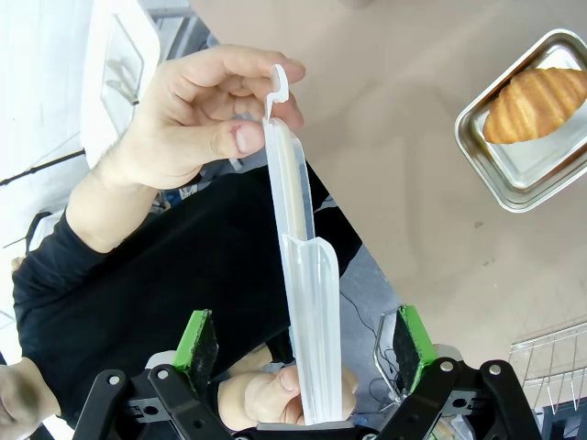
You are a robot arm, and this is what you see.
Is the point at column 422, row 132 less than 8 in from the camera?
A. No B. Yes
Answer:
A
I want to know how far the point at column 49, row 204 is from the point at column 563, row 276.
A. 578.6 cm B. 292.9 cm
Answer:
B
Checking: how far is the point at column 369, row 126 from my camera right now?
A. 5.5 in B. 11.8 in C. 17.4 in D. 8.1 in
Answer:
C
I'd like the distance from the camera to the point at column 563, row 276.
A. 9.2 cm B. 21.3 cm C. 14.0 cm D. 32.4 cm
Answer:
D
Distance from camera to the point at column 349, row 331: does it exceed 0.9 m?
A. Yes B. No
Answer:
A
